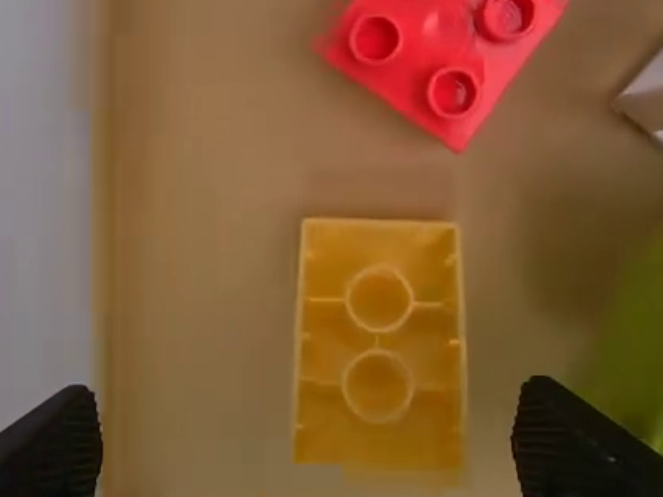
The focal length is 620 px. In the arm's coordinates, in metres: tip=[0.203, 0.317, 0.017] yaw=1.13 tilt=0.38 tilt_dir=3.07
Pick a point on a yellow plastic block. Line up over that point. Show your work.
Yellow plastic block: at (379, 346)
Where the gripper would land: (328, 352)
Offset right in the image ≈ 0.010 m
Offset up in the image ≈ 0.002 m
Image right, in the arm's axes = (cos(yaw), sin(yaw)) = (cos(1.13), sin(1.13)) = (0.427, 0.904)
Image up, in the arm's axes = (-sin(yaw), cos(yaw)) = (-0.904, 0.427)
Move = offset right · image right + offset up · image up = 0.010 · (0.427, 0.904) + 0.002 · (-0.904, 0.427) = (0.002, 0.010) m
New position = tip + move = (0.203, 0.317) + (0.002, 0.010) = (0.205, 0.327) m
Distance to move = √(0.002² + 0.010²) = 0.010 m
Lined up before moving (within 0.02 m)? 0.010 < 0.02, so yes
